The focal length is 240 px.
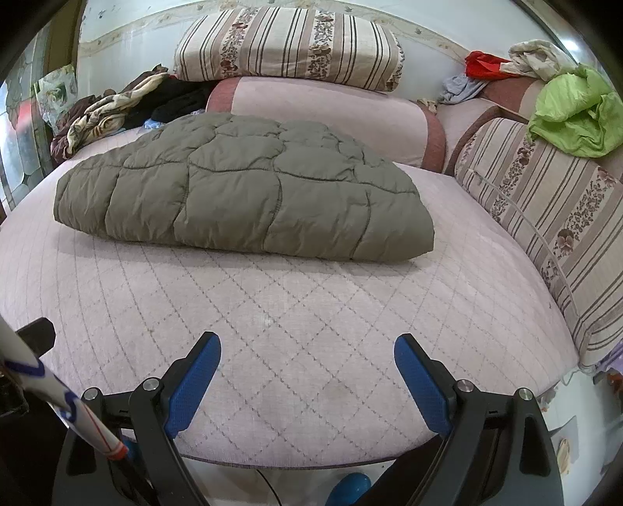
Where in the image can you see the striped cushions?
(552,217)

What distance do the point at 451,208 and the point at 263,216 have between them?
47.1cm

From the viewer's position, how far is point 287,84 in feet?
1.87

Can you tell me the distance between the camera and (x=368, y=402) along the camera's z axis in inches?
6.74

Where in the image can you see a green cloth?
[576,116]

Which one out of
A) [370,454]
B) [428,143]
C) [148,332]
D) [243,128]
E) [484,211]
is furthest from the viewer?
[428,143]

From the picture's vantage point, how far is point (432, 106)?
28.82 inches

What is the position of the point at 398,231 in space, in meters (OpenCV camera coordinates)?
(0.102, -0.041, 0.254)

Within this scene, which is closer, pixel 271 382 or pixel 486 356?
pixel 271 382

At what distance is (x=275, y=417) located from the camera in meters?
0.15

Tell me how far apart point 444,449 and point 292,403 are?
14.0 centimetres

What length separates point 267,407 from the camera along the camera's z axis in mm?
157

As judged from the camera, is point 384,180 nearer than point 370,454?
No

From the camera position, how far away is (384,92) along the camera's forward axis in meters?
0.64

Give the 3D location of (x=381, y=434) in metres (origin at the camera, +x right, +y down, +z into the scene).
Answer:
(0.061, 0.138, 0.156)

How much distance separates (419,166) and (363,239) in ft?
2.04

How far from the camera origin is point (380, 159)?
1.206ft

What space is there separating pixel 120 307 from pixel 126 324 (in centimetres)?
2.3

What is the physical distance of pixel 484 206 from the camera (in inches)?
22.07

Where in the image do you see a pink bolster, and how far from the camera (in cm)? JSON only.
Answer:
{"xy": [331, 116], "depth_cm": 59.9}
